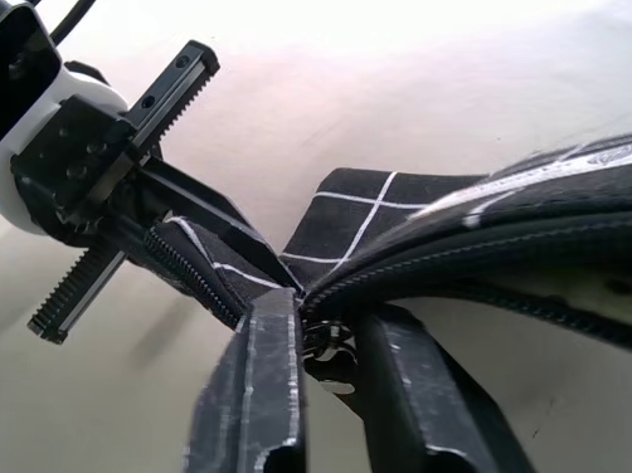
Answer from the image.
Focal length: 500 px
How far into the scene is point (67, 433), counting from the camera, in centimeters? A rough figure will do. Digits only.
20
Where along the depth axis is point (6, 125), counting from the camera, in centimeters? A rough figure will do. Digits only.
14
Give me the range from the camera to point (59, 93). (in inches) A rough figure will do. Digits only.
6
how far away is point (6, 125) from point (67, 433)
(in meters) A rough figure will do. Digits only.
0.14
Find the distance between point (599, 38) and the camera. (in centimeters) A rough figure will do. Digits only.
23
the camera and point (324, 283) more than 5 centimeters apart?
yes
